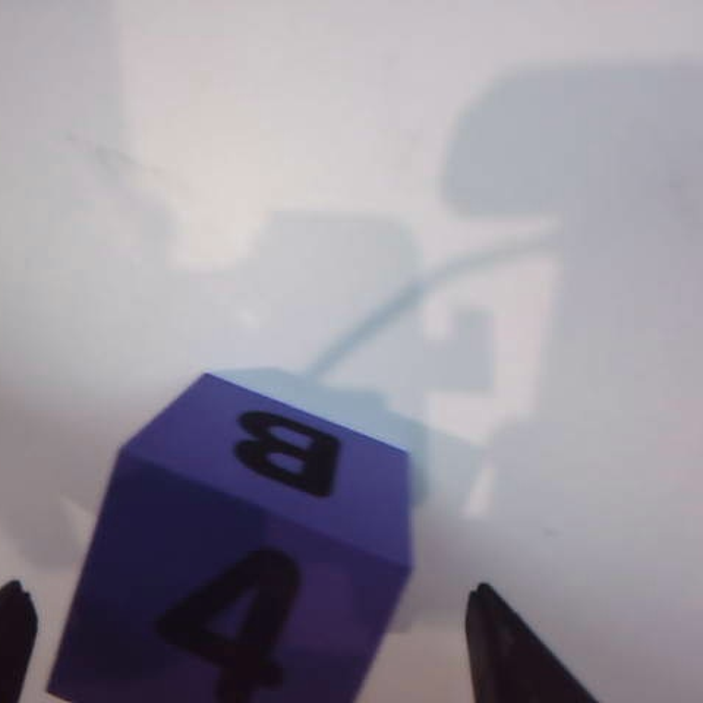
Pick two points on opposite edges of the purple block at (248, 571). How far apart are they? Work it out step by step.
Physical size ~ 4.9 cm
Opposite edges: (96, 524), (390, 615)
Size in the image = sqrt((390 - 96)**2 + (615 - 524)**2) = 308 px
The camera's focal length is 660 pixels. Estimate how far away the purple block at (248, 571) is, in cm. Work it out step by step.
Distance = focal length * physical size / size in the image = 660 * 4.9 / 308 = 10.5 cm
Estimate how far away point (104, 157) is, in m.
0.146
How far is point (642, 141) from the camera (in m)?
0.131
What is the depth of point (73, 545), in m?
0.170
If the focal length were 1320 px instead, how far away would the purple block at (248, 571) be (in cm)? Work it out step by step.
Distance = focal length * physical size / size in the image = 1320 * 4.9 / 308 = 21.0 cm
